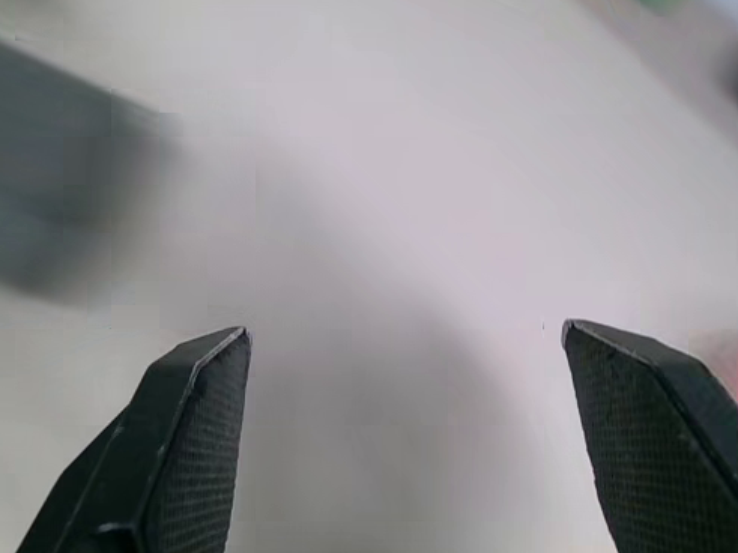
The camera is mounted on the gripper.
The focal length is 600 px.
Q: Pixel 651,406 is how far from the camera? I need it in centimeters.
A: 7 centimeters
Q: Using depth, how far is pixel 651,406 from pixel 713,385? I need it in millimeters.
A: 7 millimeters
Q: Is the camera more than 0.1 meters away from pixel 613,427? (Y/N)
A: N
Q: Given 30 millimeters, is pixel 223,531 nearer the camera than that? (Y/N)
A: N
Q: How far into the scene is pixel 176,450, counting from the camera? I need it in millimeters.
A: 64 millimeters
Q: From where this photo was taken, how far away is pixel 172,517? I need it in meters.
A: 0.06 meters
